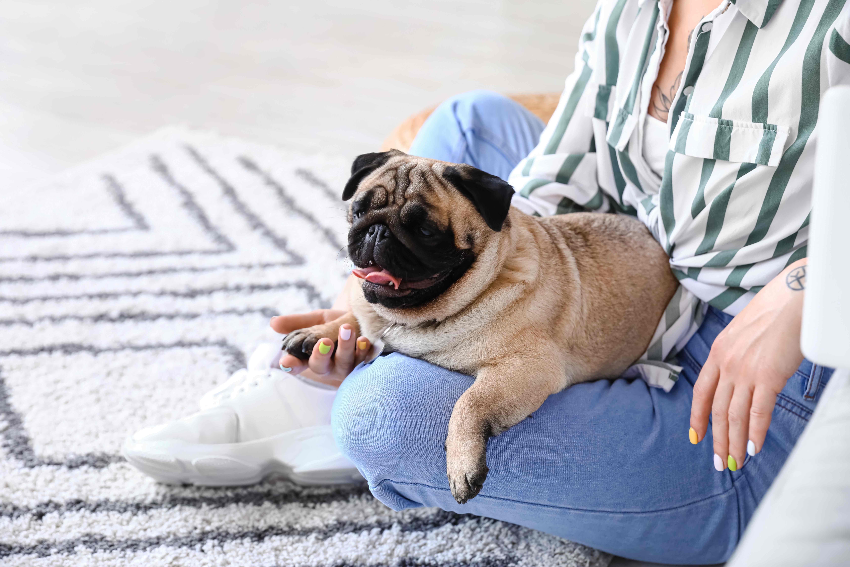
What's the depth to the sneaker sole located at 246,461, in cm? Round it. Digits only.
90
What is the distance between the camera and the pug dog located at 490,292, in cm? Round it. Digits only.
82
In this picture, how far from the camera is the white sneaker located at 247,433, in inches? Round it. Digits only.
36
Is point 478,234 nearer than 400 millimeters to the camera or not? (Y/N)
N
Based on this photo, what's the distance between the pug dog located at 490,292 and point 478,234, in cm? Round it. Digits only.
6
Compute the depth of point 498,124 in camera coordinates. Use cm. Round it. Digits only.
109
